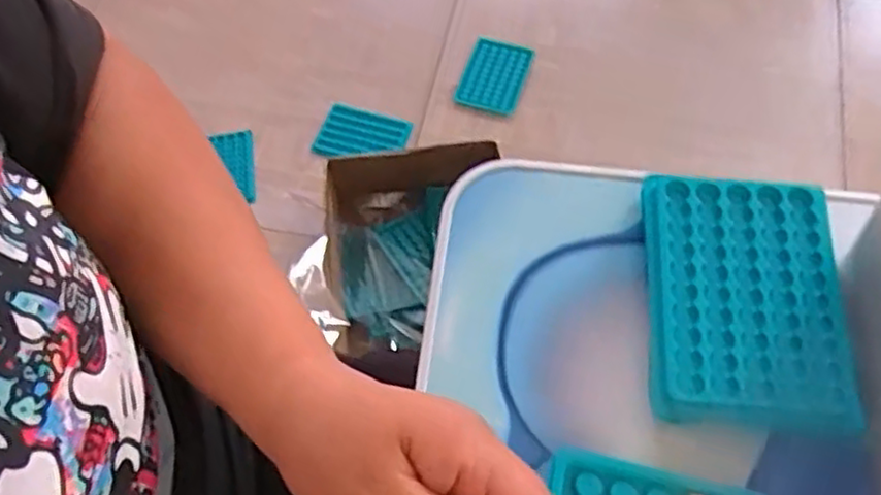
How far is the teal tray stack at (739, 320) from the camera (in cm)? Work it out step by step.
Edges: (752, 182), (752, 424)
Physical size ≈ 12.2 cm
Size in pixels = 424 - 182 = 242 px
Focal length ≈ 720 px
Depth = focal length · physical size / size in pixels = 720 · 12.2 / 242 = 36.3 cm
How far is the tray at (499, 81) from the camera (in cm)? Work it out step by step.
Edges: (507, 42), (482, 111)
Physical size ≈ 11.4 cm
Size in pixels = √((507 - 482)² + (111 - 42)²) = 73 px
Depth = focal length · physical size / size in pixels = 720 · 11.4 / 73 = 112.4 cm
